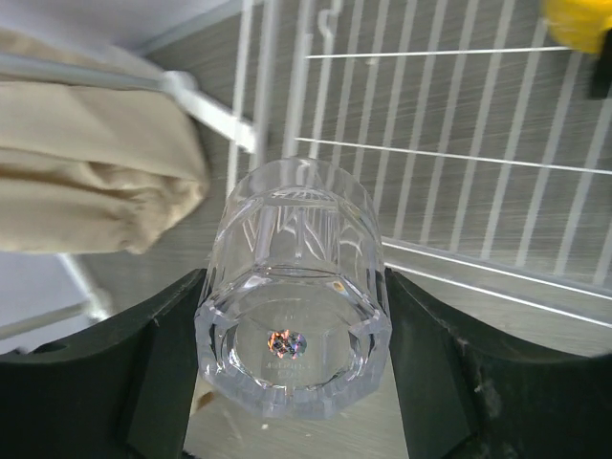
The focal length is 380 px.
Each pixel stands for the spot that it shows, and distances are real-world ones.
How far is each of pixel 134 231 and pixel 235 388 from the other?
405mm

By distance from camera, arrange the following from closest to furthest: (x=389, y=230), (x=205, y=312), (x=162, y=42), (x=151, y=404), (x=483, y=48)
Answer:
(x=151, y=404)
(x=205, y=312)
(x=483, y=48)
(x=389, y=230)
(x=162, y=42)

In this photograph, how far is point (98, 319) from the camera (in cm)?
77.1

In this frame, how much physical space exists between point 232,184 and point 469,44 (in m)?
0.33

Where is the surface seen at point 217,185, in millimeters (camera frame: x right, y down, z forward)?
(-122, -71, 550)

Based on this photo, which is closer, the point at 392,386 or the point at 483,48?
the point at 483,48

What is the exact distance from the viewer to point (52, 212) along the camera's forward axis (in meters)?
0.39

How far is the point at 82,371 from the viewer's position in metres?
0.06

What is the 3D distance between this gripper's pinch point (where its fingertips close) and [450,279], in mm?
279

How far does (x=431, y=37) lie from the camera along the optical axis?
36.0cm

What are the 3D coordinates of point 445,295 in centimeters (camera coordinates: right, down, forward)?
(14.9, 6.3, 38.6)

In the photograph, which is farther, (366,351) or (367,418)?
(367,418)

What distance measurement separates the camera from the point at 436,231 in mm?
382

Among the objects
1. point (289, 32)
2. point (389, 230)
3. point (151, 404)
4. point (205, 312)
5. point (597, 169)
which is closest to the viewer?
point (151, 404)

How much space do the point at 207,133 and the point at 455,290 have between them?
39.6cm

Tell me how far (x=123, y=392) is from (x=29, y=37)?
503 mm

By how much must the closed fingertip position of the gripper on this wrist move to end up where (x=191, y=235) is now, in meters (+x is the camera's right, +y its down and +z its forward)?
(-0.171, -0.015, 0.448)

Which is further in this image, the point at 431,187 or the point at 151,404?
the point at 431,187

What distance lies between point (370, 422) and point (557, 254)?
0.28m

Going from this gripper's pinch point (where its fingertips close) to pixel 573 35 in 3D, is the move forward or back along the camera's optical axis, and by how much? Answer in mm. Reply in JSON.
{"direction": "forward", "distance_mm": 95}

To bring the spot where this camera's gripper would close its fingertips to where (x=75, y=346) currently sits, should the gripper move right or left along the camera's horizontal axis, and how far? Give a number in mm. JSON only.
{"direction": "left", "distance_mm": 43}

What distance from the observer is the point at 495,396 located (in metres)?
0.06

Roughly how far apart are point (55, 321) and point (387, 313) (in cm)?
77.2

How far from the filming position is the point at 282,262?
11.7cm

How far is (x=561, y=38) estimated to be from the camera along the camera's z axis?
0.27 metres

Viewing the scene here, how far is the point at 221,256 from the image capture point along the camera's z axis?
0.432 feet

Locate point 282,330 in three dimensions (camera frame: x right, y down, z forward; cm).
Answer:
(-0.6, 3.2, 12.5)
